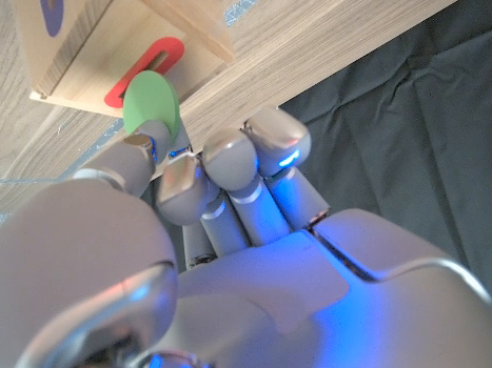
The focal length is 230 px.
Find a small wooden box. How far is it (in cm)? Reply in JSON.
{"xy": [87, 38], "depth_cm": 10.8}
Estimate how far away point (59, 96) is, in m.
0.133
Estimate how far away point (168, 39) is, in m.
0.123
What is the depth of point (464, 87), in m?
0.361
